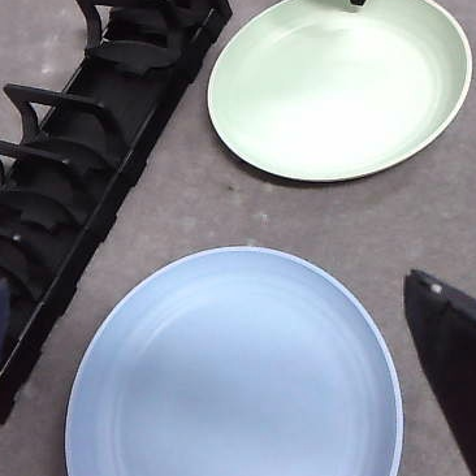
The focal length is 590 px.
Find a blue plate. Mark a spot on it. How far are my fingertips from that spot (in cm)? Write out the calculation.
Where the fingertips would meet: at (207, 293), depth ≈ 13.3 cm
Blue plate: at (238, 367), depth ≈ 37.1 cm
Forward = object depth - fingertip depth = 37.1 - 13.3 = 23.8 cm
Right of the fingertips ≈ 1.9 cm
Down from the fingertips ≈ 9.5 cm
Straight-line distance = √(forward² + right² + down²) = √(23.8² + 1.9² + 9.5²) = 25.7 cm
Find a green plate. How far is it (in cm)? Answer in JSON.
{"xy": [341, 83], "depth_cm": 47.5}
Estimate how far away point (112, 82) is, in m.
0.547
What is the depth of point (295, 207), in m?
0.428
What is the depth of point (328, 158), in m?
0.439
